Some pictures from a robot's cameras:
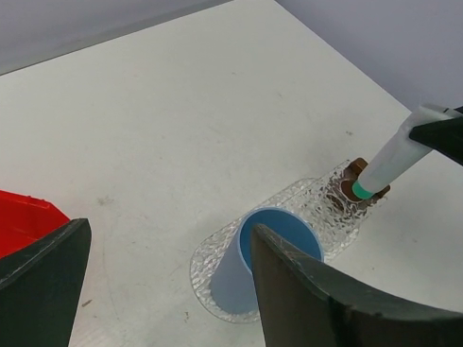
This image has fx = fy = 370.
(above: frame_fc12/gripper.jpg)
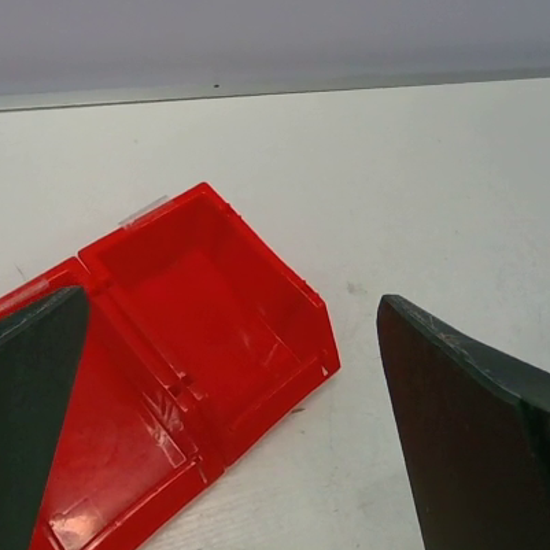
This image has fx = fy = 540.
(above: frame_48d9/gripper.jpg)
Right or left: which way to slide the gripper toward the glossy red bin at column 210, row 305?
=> left
